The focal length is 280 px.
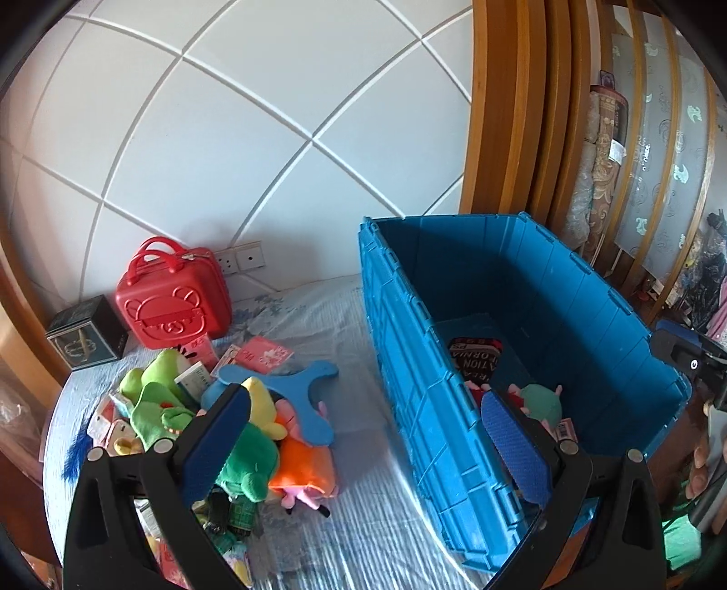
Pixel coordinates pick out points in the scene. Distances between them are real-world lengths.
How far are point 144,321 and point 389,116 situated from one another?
820mm

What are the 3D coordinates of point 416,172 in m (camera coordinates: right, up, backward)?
(0.155, 0.389, -0.731)

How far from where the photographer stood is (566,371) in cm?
46.5

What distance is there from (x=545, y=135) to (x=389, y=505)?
103.0cm

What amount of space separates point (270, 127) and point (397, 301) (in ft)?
1.732

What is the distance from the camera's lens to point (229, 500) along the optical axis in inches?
13.39

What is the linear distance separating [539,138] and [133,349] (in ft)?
4.506

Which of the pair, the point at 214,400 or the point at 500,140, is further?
the point at 500,140

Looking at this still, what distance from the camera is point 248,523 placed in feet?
1.082

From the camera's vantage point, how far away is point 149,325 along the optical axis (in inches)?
22.12

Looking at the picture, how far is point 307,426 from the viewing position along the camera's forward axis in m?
0.421

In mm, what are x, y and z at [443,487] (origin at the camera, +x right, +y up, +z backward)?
(87, -195, -247)

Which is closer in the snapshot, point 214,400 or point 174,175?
point 214,400

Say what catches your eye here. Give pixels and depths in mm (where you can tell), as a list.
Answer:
- blue crate (454,327): 703 mm
- dark box (86,333)
- teal plush (540,404): 416 mm
- red toy suitcase (175,294): 538 mm

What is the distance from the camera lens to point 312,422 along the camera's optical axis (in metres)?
0.434

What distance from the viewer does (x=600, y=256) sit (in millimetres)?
979

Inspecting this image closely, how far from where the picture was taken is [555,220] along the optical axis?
81.3 centimetres

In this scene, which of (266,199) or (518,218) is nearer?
(518,218)
